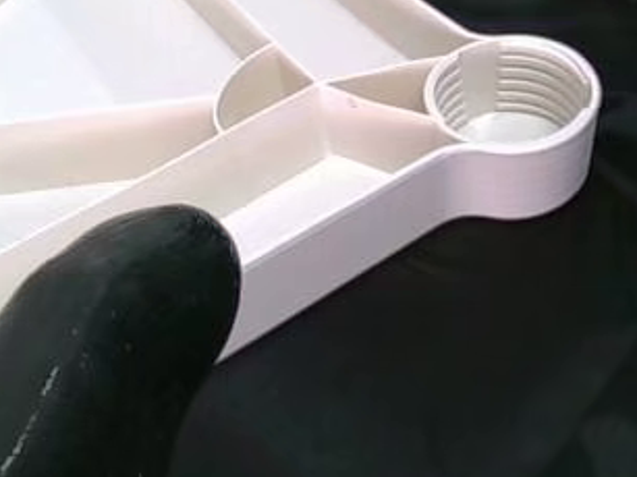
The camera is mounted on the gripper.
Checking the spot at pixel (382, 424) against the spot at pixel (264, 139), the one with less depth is the spot at pixel (382, 424).
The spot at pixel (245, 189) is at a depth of 29 centimeters.
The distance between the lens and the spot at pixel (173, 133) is 30 centimeters.
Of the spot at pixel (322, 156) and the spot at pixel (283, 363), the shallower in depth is the spot at pixel (283, 363).
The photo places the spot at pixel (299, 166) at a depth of 30 centimeters.
